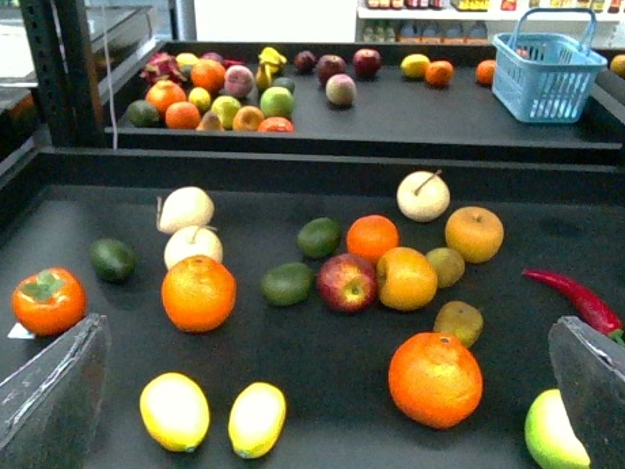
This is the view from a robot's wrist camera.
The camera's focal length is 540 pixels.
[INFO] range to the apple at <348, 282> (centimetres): 72
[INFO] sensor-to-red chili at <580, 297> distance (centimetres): 77
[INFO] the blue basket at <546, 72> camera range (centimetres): 136
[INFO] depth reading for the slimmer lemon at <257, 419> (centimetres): 56
